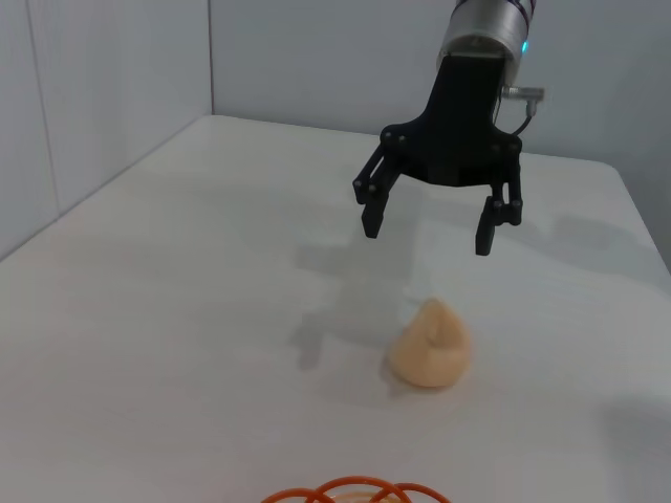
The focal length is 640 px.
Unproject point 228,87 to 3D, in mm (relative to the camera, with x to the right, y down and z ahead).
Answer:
(-135, -225, 864)

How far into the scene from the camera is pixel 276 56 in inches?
32.72

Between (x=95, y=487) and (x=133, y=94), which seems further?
(x=133, y=94)

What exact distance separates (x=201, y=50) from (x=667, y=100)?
57.7 centimetres

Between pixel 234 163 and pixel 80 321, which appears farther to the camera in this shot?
pixel 234 163

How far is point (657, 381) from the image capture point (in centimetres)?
44.1

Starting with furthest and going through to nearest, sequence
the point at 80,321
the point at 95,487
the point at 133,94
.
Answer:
the point at 133,94 > the point at 80,321 > the point at 95,487

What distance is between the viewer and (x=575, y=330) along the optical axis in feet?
1.604

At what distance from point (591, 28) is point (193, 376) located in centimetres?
63.5

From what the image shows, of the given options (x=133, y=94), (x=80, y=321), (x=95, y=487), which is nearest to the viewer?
(x=95, y=487)

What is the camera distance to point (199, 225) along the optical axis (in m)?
0.593

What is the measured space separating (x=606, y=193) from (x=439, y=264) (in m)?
0.297

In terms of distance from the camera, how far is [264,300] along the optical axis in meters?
0.492

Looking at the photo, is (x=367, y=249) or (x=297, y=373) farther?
(x=367, y=249)

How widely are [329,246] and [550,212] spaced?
10.24 inches

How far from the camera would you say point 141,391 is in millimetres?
394

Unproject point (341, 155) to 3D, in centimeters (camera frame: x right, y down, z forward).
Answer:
(1.6, -12.2, 78.6)

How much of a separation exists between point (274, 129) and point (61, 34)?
0.362 m

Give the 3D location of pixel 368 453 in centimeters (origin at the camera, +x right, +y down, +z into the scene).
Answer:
(2.3, 11.3, 36.3)

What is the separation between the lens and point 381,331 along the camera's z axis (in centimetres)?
46.7

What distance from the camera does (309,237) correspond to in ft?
1.937

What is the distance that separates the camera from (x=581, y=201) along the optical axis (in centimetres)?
71.5

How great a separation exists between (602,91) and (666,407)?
49.8 centimetres
